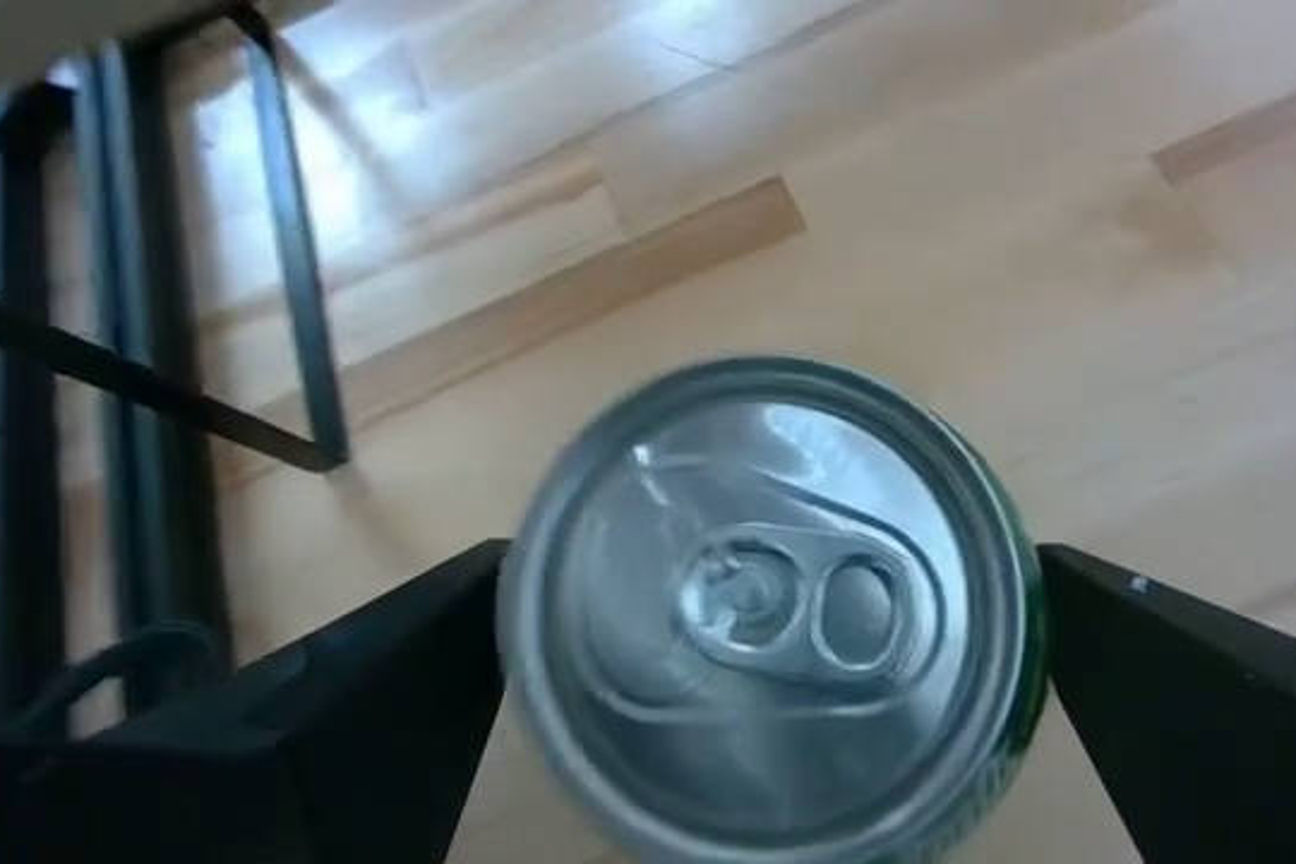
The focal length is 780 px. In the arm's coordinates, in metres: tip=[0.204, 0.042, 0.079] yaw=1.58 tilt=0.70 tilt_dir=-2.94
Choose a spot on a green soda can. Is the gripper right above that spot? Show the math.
Green soda can: pixel (769, 598)
Going straight down, the gripper lands at: (777, 574)
Offset right in the image ≈ 0.001 m
Offset up in the image ≈ -0.007 m
Image right, in the arm's axes = (cos(yaw), sin(yaw)) = (cos(1.58), sin(1.58)) = (-0.009, 1.000)
Image up, in the arm's axes = (-sin(yaw), cos(yaw)) = (-1.000, -0.009)
Move = offset right · image right + offset up · image up = 0.001 · (-0.009, 1.000) + (-0.007) · (-1.000, -0.009) = (0.007, 0.001) m
Goal = tip + move = (0.204, 0.042) + (0.007, 0.001) = (0.211, 0.043) m
Distance to move = √(0.007² + 0.001²) = 0.007 m
Lined up (within 0.02 m)? 0.007 < 0.02, so yes
